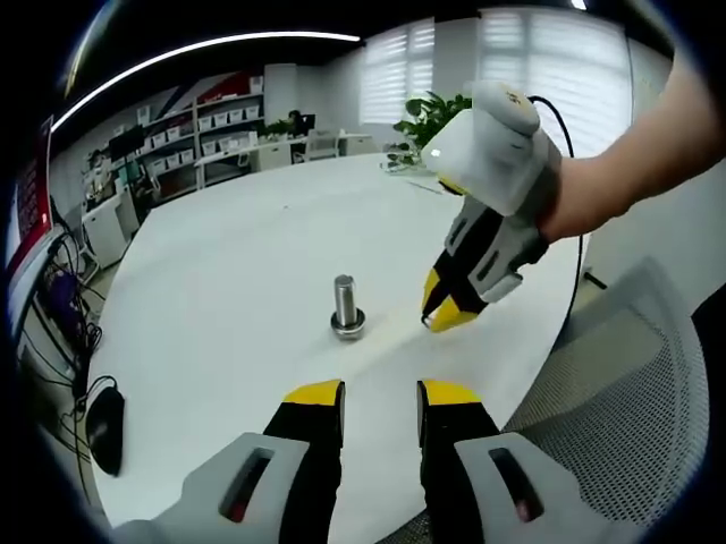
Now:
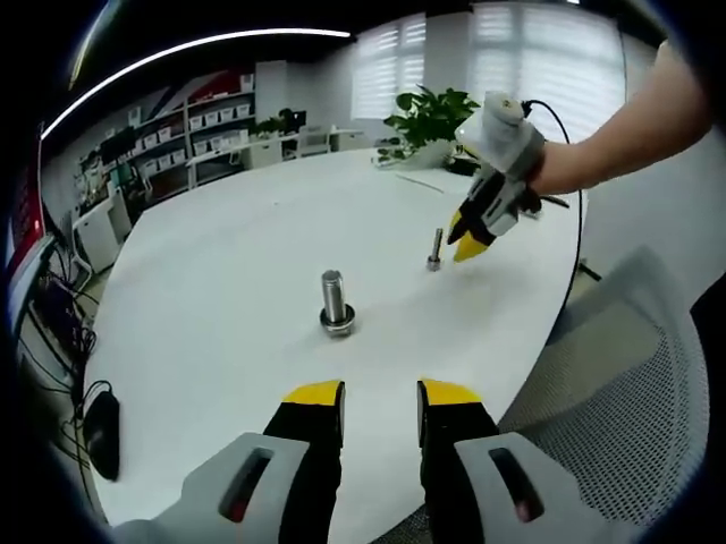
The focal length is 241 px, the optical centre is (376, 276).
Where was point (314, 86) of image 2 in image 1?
[324, 90]
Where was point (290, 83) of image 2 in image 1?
[300, 86]
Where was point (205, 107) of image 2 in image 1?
[215, 107]
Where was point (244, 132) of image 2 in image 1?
[253, 133]
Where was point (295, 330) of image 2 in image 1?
[305, 333]
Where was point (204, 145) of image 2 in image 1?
[213, 146]
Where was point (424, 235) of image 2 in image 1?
[433, 242]
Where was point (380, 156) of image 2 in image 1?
[390, 162]
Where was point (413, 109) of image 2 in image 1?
[422, 115]
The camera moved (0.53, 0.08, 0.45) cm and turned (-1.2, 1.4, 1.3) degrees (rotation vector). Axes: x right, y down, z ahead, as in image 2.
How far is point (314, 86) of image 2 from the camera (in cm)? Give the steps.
Match in image 1: (324, 90)
Lens distortion: too large to triangulate
Depth by eye: about 417.9 cm
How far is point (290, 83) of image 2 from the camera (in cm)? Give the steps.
Match in image 1: (300, 86)
Lens distortion: too large to triangulate
Depth by eye: about 397.0 cm
